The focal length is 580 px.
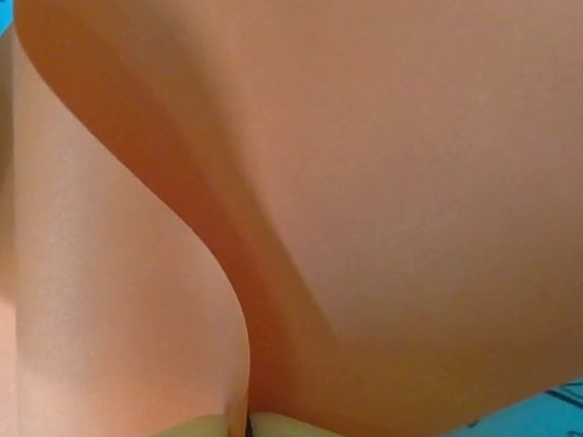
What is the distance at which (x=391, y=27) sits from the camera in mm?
77

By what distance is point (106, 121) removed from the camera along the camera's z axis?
0.093m

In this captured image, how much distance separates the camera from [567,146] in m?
0.073

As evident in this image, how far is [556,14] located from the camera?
7.1 cm

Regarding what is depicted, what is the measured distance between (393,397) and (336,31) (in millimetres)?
52

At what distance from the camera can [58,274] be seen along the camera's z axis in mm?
100

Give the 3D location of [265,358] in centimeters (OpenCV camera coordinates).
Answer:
(-0.4, 2.2, 9.0)

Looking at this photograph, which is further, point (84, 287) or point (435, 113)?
point (84, 287)

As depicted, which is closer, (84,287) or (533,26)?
(533,26)

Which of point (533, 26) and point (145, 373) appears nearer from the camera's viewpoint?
point (533, 26)

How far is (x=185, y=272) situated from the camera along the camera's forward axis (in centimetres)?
9.3

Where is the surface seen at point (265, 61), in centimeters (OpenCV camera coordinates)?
(-0.4, -2.2, 8.3)

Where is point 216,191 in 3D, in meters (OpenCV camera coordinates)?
(-0.012, -0.004, 0.088)

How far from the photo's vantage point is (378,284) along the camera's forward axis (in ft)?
0.272

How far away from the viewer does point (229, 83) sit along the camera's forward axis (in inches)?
3.37

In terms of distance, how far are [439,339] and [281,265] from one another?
24 mm

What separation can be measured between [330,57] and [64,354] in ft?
0.229

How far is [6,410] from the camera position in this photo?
11.9 cm

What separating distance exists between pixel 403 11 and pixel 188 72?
1.27 inches

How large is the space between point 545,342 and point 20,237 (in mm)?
88
